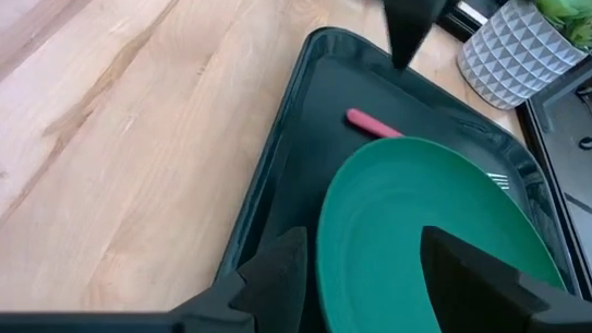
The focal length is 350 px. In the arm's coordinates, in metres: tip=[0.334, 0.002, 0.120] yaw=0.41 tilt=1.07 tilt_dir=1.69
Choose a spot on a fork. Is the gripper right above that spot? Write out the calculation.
Fork: pixel (360, 118)
Spot straight below the gripper: (241, 332)
Offset right in the image: about 0.082 m
Offset up in the image: about 0.202 m
Image right, in the arm's axes = (cos(yaw), sin(yaw)) = (cos(0.41), sin(0.41)) = (0.917, 0.399)
Image up, in the arm's axes = (-sin(yaw), cos(yaw)) = (-0.399, 0.917)
Move = offset right * image right + offset up * image up = 0.082 * (0.917, 0.399) + 0.202 * (-0.399, 0.917) = (-0.005, 0.218) m
New position = tip + move = (0.334, 0.002) + (-0.005, 0.218) = (0.329, 0.220) m
Distance to move = sqrt((-0.005)^2 + 0.218^2) = 0.218 m
Lined up (within 0.02 m)? 0.218 >= 0.02, so no
